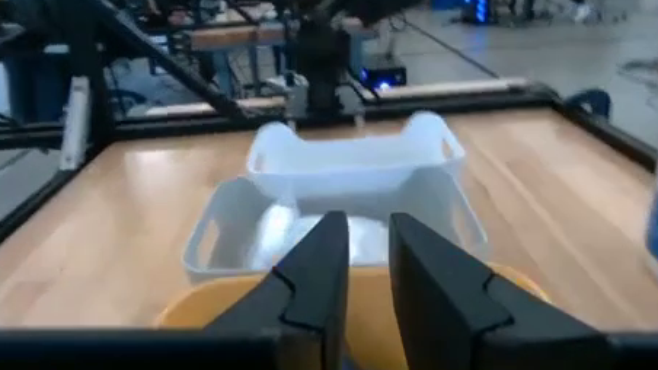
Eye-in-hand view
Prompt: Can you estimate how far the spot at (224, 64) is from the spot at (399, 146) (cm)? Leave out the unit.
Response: 178.4

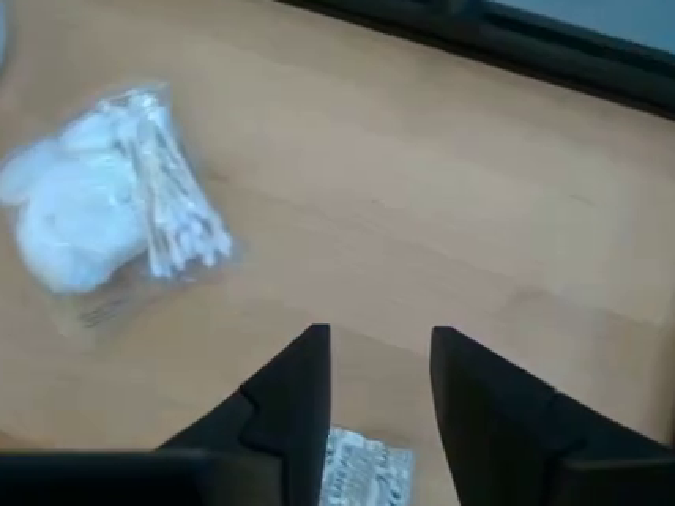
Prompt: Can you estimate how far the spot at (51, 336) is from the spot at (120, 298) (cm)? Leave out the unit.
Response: 3.5

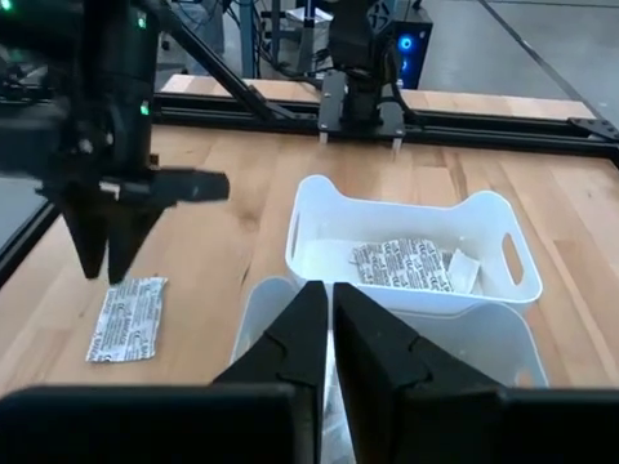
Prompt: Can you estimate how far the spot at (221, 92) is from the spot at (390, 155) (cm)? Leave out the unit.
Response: 30.7

